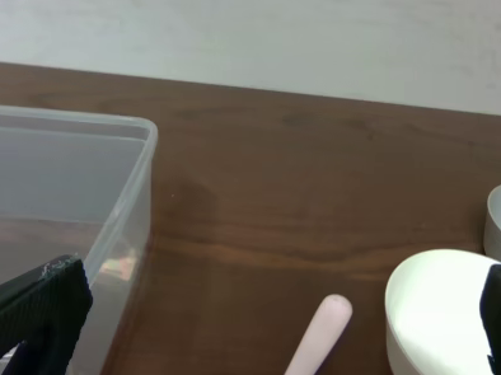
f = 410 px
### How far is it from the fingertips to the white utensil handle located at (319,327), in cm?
20.0

